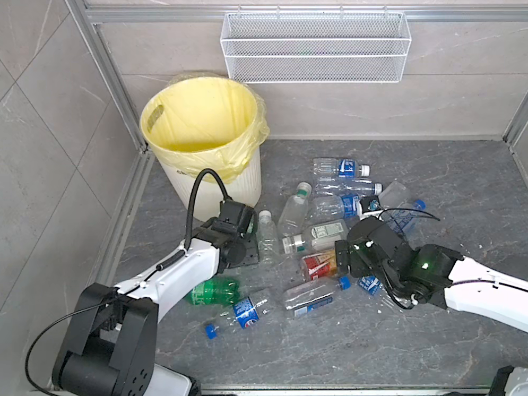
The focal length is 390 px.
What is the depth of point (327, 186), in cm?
107.0
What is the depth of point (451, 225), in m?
1.034
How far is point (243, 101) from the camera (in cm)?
93.9
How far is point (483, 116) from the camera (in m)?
1.208
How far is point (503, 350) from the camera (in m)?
0.830
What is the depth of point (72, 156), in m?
0.912
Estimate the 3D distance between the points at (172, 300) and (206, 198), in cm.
39.2
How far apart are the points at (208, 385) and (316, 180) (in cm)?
55.3
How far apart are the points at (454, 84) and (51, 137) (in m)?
1.035
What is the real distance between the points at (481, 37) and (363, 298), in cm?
72.6
